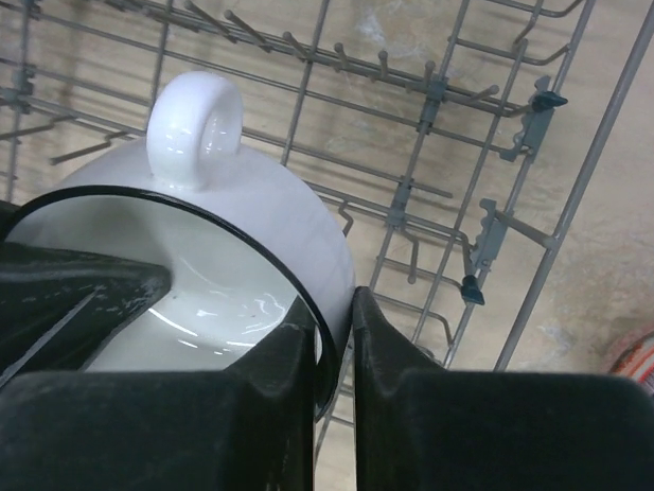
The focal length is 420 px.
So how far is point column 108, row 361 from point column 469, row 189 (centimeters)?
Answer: 26.7 centimeters.
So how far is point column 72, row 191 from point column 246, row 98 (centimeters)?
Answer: 25.3 centimeters.
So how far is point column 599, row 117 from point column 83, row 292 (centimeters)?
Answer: 33.9 centimeters.
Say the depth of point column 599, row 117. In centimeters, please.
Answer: 29.6 centimeters.
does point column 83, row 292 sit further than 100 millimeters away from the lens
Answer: Yes.
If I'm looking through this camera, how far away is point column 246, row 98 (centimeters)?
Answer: 33.5 centimeters.
